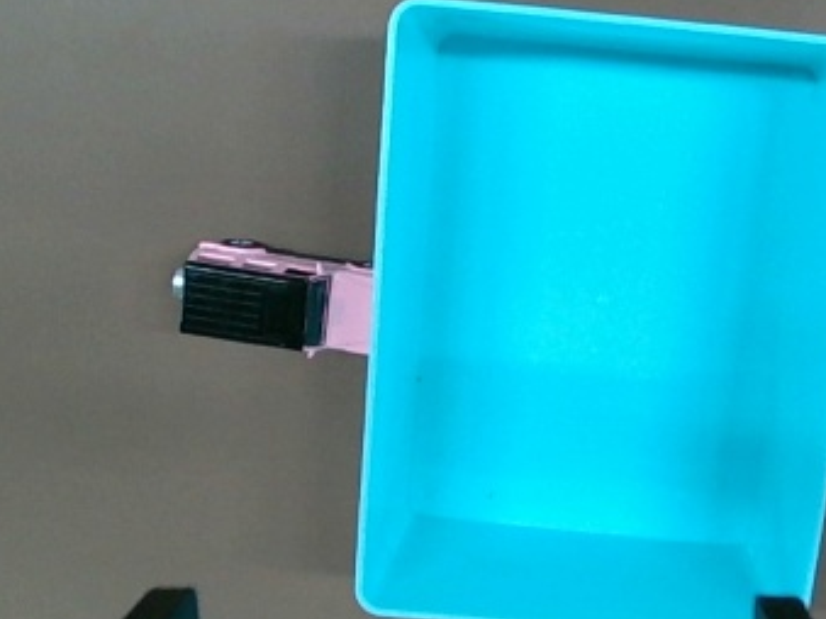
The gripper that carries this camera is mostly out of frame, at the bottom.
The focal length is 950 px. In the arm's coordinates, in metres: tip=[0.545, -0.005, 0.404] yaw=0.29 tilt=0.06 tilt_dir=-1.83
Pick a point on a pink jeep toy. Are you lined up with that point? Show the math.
Pink jeep toy: pixel (259, 298)
Going straight down, the gripper lands at: (542, 261)
Gap right in the image ≈ -0.156 m
Gap up in the image ≈ -0.013 m
Image right, in the arm's axes = (cos(yaw), sin(yaw)) = (cos(0.29), sin(0.29)) = (0.958, 0.286)
Image up, in the arm's axes = (-sin(yaw), cos(yaw)) = (-0.286, 0.958)
Move = gap right × image right + gap up × image up = -0.156 × (0.958, 0.286) + (-0.013) × (-0.286, 0.958) = (-0.146, -0.057) m
Goal = tip + move = (0.545, -0.005) + (-0.146, -0.057) = (0.399, -0.062) m
Distance to move = √((-0.146)² + (-0.057)²) = 0.157 m
Lined up (within 0.02 m)? 0.157 ≥ 0.02, so no
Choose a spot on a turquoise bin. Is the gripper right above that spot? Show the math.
Turquoise bin: pixel (612, 320)
Going straight down, the gripper lands at: (542, 261)
Gap right in the image ≈ 0.041 m
Gap up in the image ≈ -0.036 m
Image right, in the arm's axes = (cos(yaw), sin(yaw)) = (cos(0.29), sin(0.29)) = (0.958, 0.286)
Image up, in the arm's axes = (-sin(yaw), cos(yaw)) = (-0.286, 0.958)
Move = gap right × image right + gap up × image up = 0.041 × (0.958, 0.286) + (-0.036) × (-0.286, 0.958) = (0.050, -0.023) m
Goal = tip + move = (0.545, -0.005) + (0.050, -0.023) = (0.595, -0.028) m
Distance to move = √(0.050² + (-0.023)²) = 0.055 m
Lined up (within 0.02 m)? 0.055 ≥ 0.02, so no
